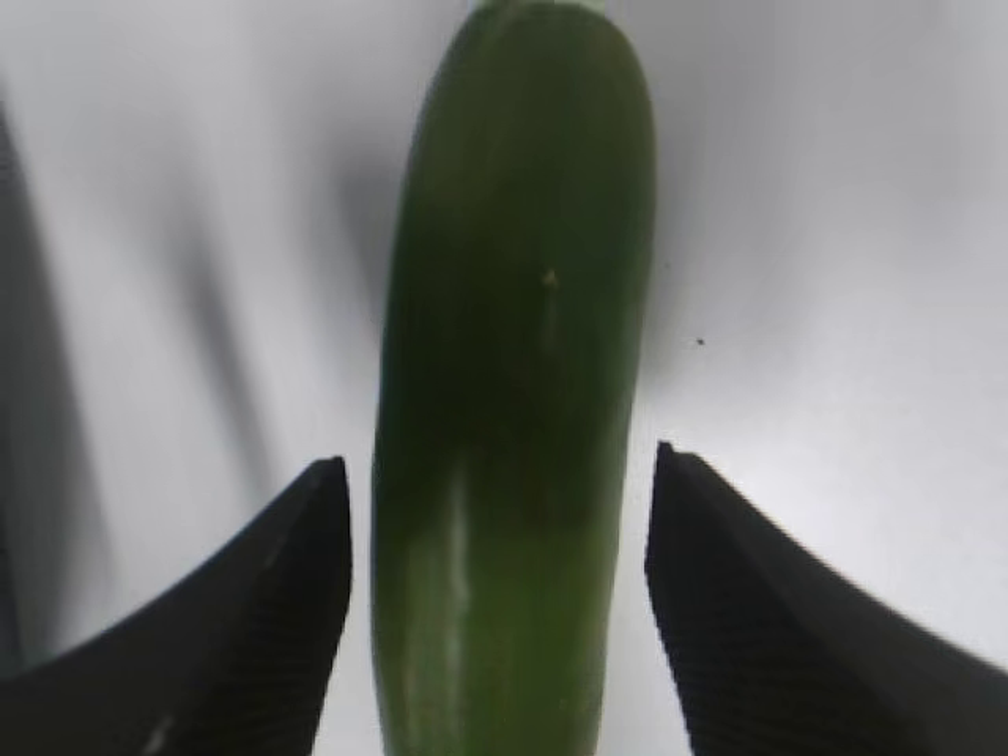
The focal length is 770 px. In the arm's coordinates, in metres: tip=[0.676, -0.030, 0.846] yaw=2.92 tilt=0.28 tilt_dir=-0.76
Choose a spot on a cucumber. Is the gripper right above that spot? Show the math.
Cucumber: at (512, 396)
Spot straight below the gripper: (500, 511)
Offset right in the picture ≈ 0.002 m
Offset up in the picture ≈ 0.020 m
Picture right, in the arm's axes = (cos(yaw), sin(yaw)) = (cos(2.92), sin(2.92)) = (-0.976, 0.220)
Picture up, in the arm's axes = (-sin(yaw), cos(yaw)) = (-0.220, -0.976)
Move = offset right × picture right + offset up × picture up = 0.002 × (-0.976, 0.220) + 0.020 × (-0.220, -0.976) = (-0.006, -0.019) m
New position = tip + move = (0.676, -0.030) + (-0.006, -0.019) = (0.670, -0.049) m
Distance to move = √((-0.006)² + (-0.019)²) = 0.01992 m
Lined up (within 0.02 m)? 0.01992 < 0.02, so yes
